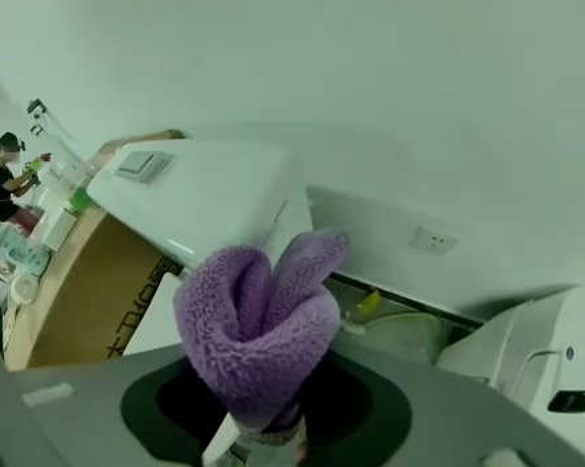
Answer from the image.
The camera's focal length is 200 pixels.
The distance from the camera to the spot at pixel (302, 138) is 319 millimeters.
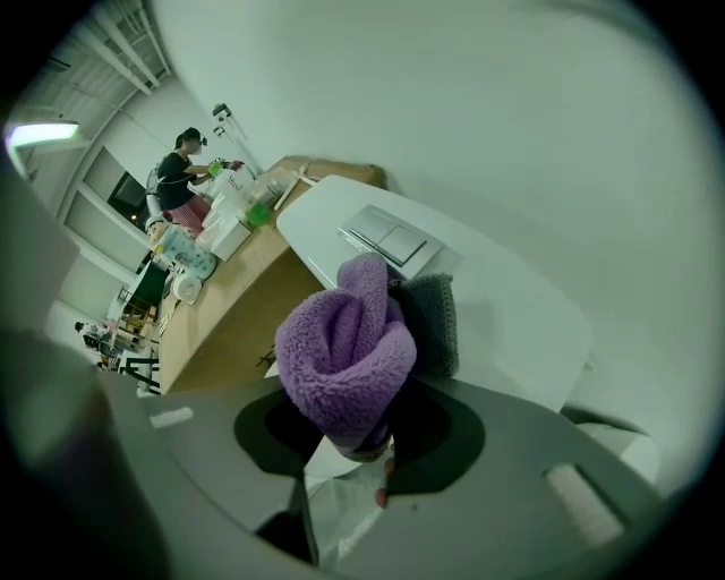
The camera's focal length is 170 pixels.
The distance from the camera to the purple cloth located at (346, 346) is 72 millimeters.
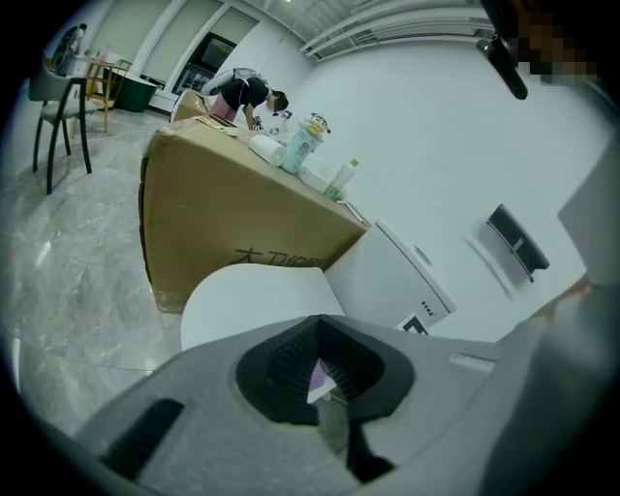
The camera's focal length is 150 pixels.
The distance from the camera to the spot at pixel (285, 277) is 434 millimeters.
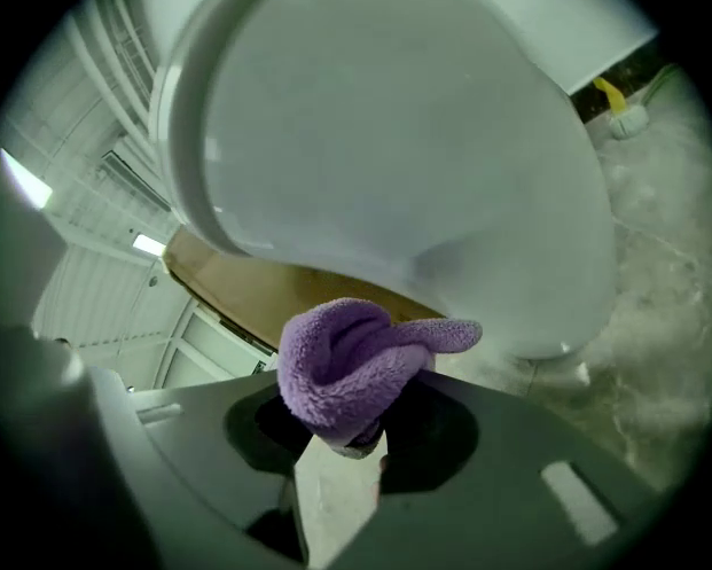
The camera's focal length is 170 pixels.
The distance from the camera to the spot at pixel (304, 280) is 322 millimeters.
